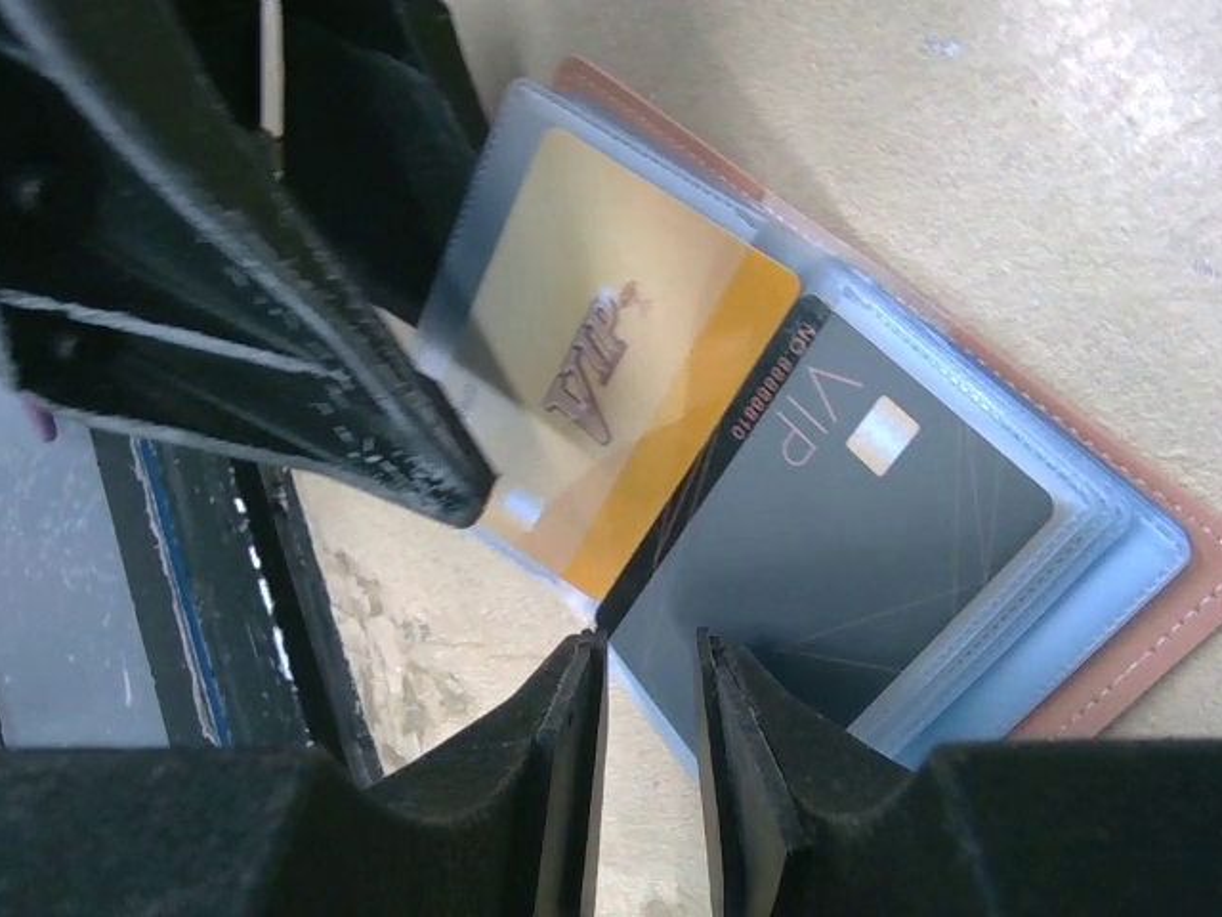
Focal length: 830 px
- What horizontal direction, left or right, takes the brown-pink leather card holder at (1217, 583) to the tan-gold credit card at (632, 304) in this picture?
- Left.
- one word, left or right: which side of the tan-gold credit card at (632, 304) is the dark grey card at (869, 511) on in the picture?
- Right.
- Looking from the tan-gold credit card at (632, 304) in the image, is the dark grey card at (869, 511) up or down?
- Down.
- Can you tell me if the tan-gold credit card at (632, 304) is too wide for a gripper that opens to 0.07 metres? Answer yes or no.
- No.
